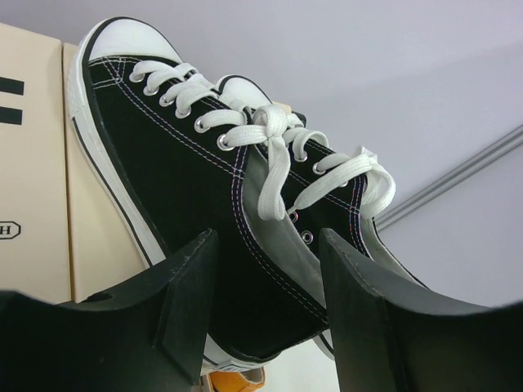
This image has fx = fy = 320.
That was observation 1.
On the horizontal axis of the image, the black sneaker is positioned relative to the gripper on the left.
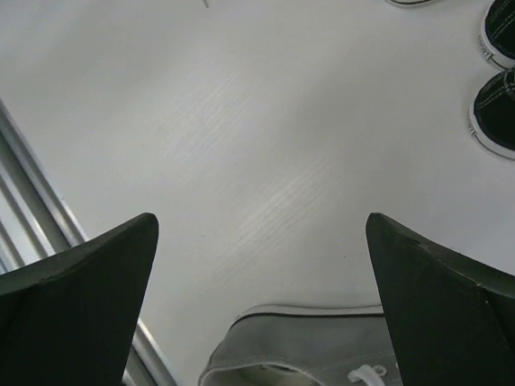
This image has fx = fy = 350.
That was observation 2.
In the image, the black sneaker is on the right.
